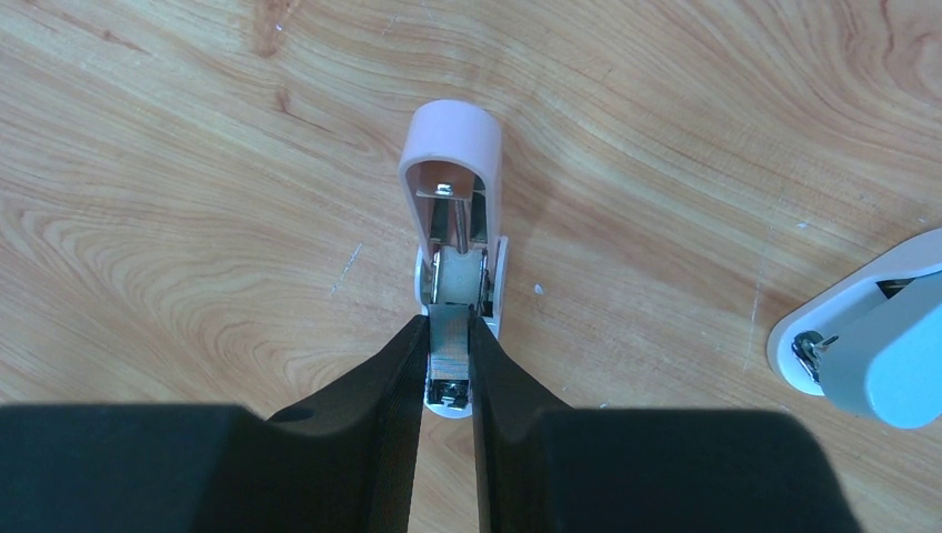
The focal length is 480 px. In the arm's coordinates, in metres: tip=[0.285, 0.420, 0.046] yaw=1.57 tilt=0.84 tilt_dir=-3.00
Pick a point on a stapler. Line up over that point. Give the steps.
Stapler: at (449, 163)
Where the gripper would land: (449, 324)
Gap right in the picture ≈ 0.008 m
Gap up in the picture ≈ 0.044 m
Picture right, in the arm's axes = (cos(yaw), sin(yaw)) = (cos(1.57), sin(1.57)) = (0.001, 1.000)
Picture up, in the arm's axes = (-sin(yaw), cos(yaw)) = (-1.000, 0.001)
Move = gap right × picture right + gap up × picture up = 0.008 × (0.001, 1.000) + 0.044 × (-1.000, 0.001) = (-0.044, 0.008) m
New position = tip + move = (0.285, 0.420) + (-0.044, 0.008) = (0.241, 0.428) m
Distance to move = √((-0.044)² + 0.008²) = 0.045 m
Already lined up (within 0.02 m)? 0.045 ≥ 0.02, so no
